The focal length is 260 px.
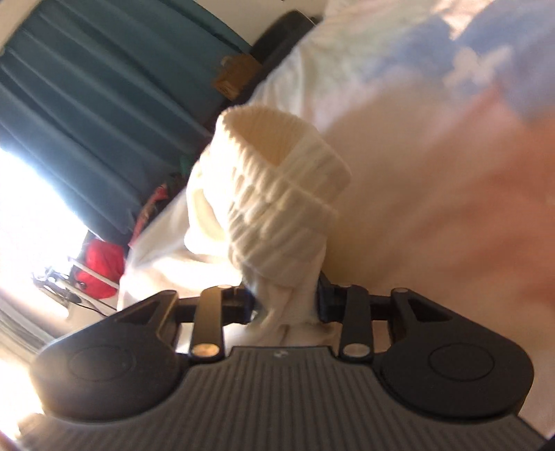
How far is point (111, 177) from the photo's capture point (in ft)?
4.26

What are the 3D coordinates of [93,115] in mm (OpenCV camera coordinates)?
(-1143, -627, 1152)

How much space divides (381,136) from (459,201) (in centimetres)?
9.1

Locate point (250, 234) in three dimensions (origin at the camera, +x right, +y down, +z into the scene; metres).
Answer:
(-0.012, 0.006, 0.095)

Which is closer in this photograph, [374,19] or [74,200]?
[374,19]

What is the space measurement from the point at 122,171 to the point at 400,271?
5.329 ft

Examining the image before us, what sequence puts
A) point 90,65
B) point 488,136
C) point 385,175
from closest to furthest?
1. point 488,136
2. point 385,175
3. point 90,65

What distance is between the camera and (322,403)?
4.4cm

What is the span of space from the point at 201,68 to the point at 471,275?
5.423 ft

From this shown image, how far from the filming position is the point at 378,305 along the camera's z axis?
8.2 cm

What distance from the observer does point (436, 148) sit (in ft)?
0.44

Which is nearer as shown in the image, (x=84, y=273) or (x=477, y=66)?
(x=477, y=66)

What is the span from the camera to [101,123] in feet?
3.91

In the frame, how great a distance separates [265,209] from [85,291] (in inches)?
55.56

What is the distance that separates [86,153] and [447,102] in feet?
5.61

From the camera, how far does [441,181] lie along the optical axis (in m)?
0.12

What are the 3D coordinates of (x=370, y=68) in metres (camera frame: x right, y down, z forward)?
(0.099, -0.173, 0.249)

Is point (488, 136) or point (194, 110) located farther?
point (194, 110)

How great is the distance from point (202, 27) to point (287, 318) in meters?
1.75

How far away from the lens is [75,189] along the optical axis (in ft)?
3.98

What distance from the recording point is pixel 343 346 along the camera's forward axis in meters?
0.06

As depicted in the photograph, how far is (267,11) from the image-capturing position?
1039mm

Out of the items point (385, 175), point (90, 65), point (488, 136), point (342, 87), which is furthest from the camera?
point (90, 65)
